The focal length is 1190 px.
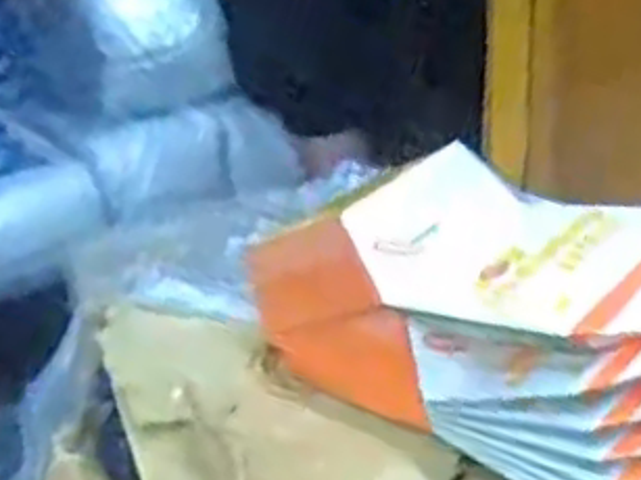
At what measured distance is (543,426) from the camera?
512 millimetres

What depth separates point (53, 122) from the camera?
1133mm

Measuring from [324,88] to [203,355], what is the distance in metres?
0.64

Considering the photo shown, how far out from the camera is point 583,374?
0.49 m

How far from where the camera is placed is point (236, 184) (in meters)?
1.20

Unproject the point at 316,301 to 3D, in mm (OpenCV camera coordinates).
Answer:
(-1, 29, 565)

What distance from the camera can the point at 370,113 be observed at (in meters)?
1.24

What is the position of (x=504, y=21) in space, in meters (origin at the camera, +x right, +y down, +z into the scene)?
(0.120, -0.143, 0.771)

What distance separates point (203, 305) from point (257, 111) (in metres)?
0.57

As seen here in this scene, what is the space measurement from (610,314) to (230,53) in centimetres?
77.5

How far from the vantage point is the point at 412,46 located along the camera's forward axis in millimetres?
1253

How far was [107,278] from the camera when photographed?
73.2 cm

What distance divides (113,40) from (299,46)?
184mm

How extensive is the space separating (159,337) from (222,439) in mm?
68

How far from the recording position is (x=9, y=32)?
1.17 metres

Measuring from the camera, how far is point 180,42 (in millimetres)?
1170

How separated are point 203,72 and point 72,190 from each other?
16.9 centimetres

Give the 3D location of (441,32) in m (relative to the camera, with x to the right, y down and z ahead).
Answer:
(0.128, -0.220, 1.256)
